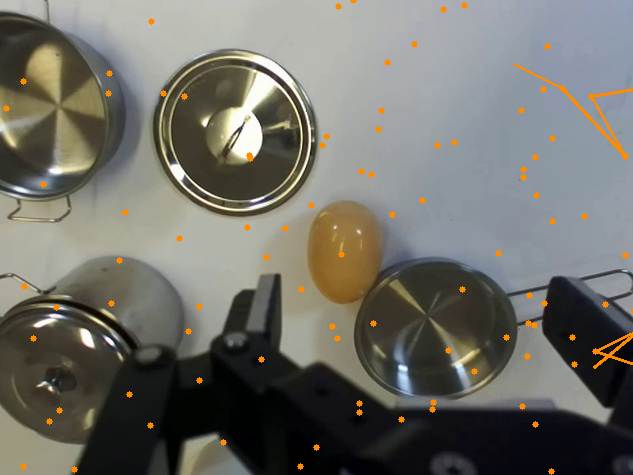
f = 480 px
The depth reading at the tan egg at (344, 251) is 27.0 cm.
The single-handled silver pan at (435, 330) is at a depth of 29.9 cm.
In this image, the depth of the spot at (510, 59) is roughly 26.7 cm.
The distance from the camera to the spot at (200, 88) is 28.6 cm.
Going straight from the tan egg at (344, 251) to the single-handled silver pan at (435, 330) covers 8.2 cm.
